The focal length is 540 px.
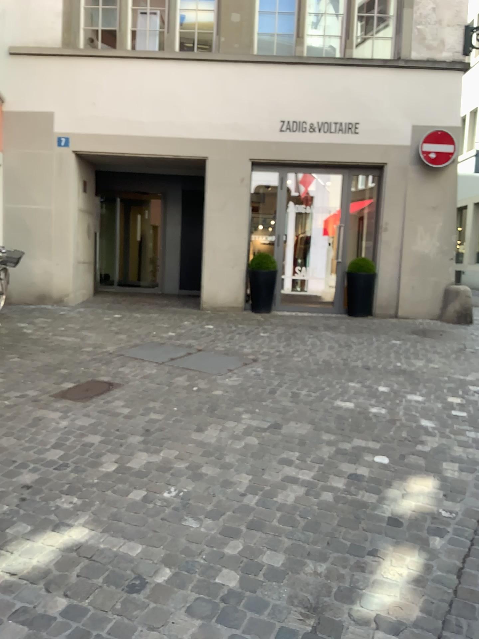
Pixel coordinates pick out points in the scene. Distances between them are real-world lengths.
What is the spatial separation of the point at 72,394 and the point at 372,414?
2.32 meters

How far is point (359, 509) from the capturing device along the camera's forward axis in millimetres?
2645

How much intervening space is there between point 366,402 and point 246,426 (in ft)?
3.68

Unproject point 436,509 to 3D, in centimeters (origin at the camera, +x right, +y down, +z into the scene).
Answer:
(98, 96, 268)

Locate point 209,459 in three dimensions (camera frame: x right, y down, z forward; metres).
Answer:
(-0.18, 0.83, 3.14)

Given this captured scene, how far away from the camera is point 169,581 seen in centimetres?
207

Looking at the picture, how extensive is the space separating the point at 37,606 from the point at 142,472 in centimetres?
105

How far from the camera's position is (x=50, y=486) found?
2.78 meters

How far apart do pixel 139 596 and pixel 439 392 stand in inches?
129

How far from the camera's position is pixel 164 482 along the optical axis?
9.34ft

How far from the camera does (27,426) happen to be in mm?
3557

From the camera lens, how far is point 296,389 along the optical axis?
4574mm

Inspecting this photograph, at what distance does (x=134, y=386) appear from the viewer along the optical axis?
14.8ft

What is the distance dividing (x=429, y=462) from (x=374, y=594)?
133 centimetres

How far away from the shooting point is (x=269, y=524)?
2.48 meters

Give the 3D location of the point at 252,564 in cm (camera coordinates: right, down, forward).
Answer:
(5, 101, 219)

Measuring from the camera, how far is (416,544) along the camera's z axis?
238 cm
